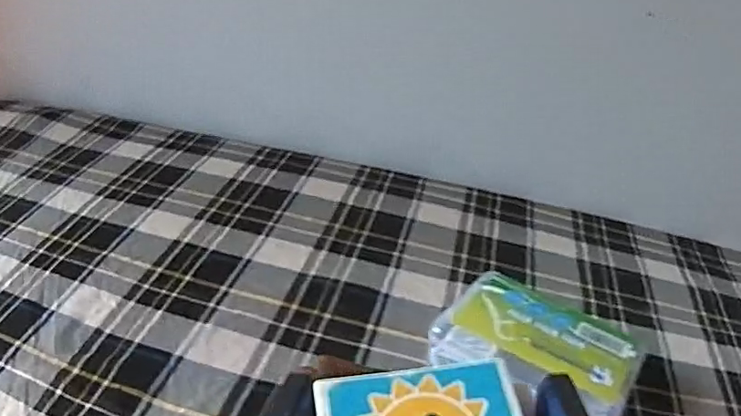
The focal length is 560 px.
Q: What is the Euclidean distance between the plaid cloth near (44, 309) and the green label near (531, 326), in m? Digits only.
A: 0.208
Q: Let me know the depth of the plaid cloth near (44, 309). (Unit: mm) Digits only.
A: 202
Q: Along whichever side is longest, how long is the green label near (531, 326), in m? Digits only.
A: 0.072
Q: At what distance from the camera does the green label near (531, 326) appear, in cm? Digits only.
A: 21.4
